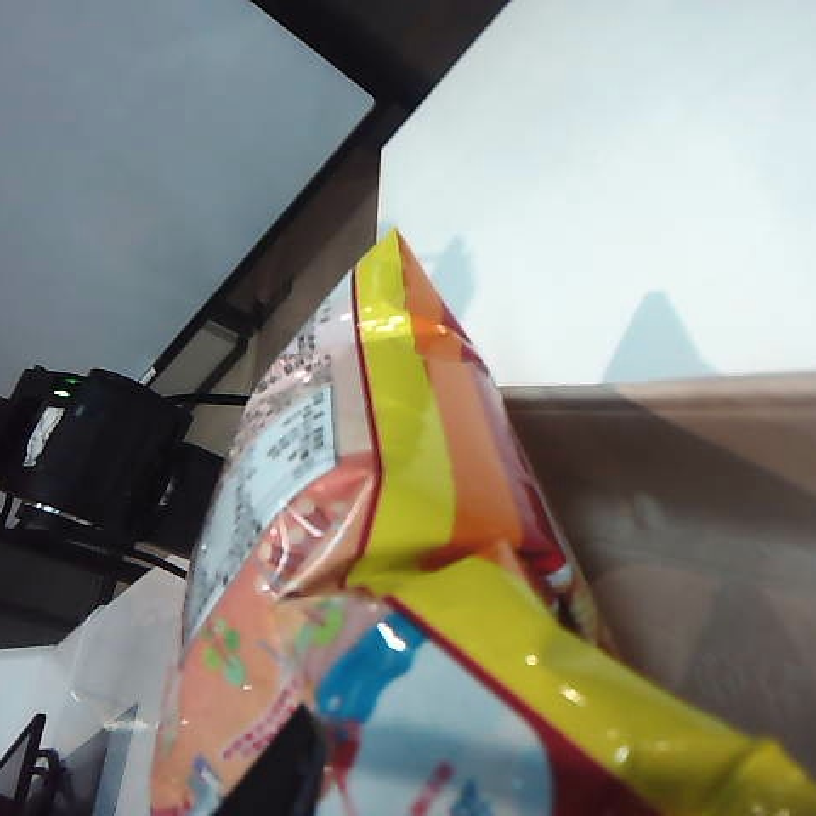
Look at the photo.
what sideways move puts the gripper in line with the box @ column 764, row 560? Reply in plain English.
Answer:
Something like 8.3 cm right.
Camera distance of the box @ column 764, row 560? Reply in plain English.
Answer:
Roughly 19.8 cm.
